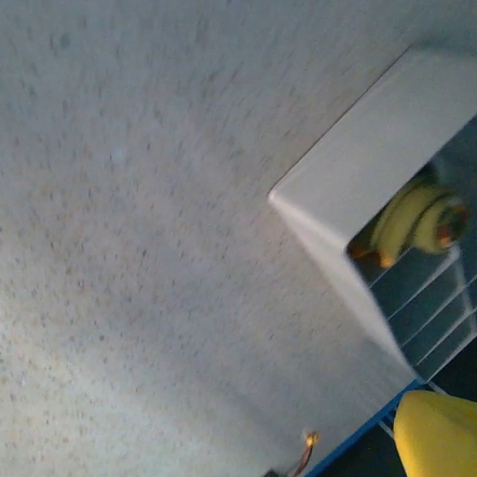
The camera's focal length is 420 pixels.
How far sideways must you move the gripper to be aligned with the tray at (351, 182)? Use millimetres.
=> About 106 mm to the right, I think.
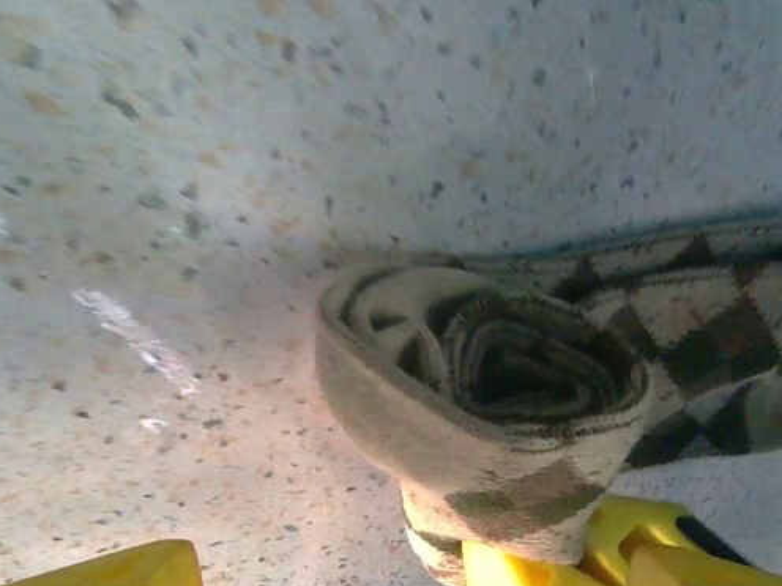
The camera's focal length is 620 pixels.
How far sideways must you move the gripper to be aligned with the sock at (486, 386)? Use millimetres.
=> About 14 mm to the right, I think.
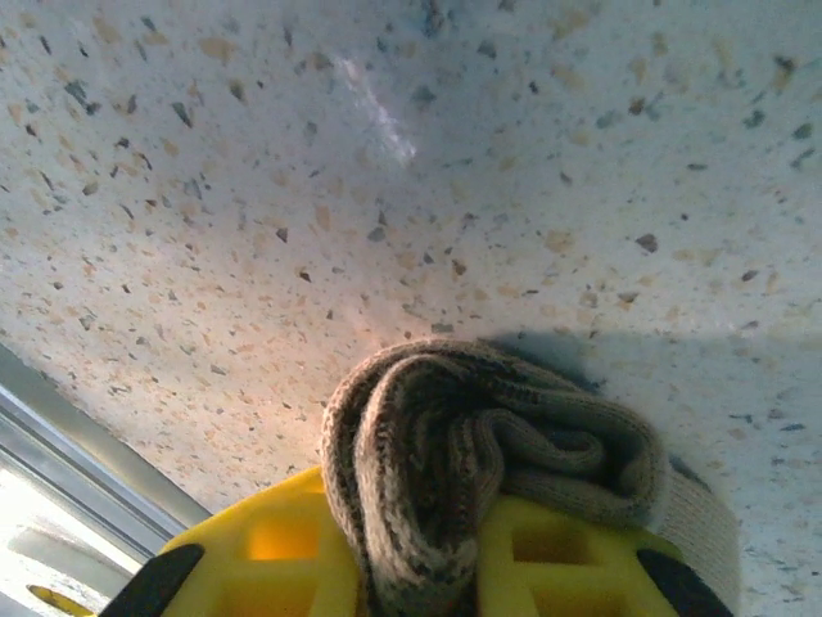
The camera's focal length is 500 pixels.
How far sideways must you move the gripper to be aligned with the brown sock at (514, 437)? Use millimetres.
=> About 15 mm to the right, I think.
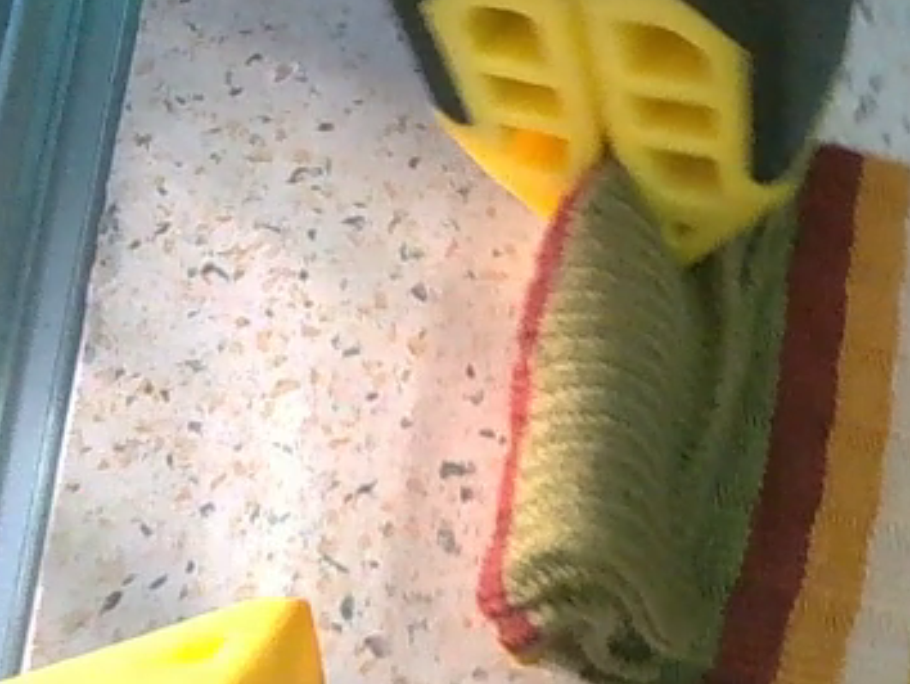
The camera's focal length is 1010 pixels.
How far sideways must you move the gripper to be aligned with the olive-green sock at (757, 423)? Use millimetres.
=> About 22 mm to the right, I think.
